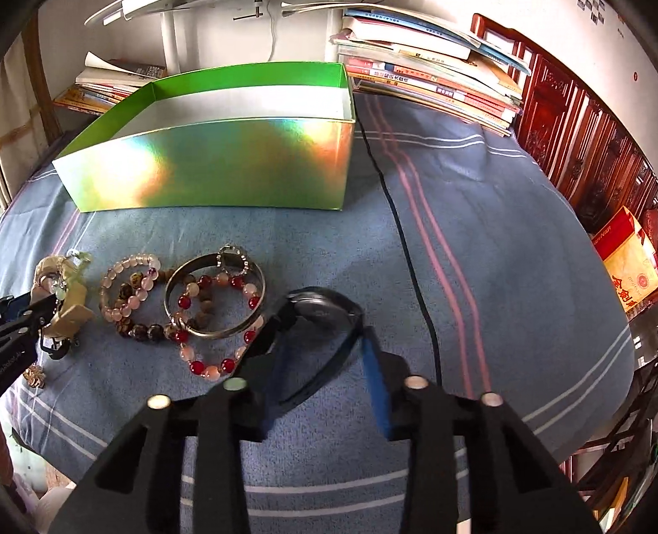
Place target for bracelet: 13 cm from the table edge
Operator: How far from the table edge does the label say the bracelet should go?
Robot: 13 cm
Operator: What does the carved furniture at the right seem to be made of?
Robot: It seems to be made of dark reddish-brown wood.
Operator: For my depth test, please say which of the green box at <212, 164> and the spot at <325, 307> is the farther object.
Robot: the green box
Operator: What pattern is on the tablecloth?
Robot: Thin white and pink stripes
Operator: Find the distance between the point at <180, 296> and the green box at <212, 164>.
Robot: 3.5 inches
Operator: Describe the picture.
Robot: A wide-angle view over a table with a blue-grey striped cloth shows a shiny green open box, several beaded bracelets, stacks of books and papers, and black gripper jaws in the foreground.
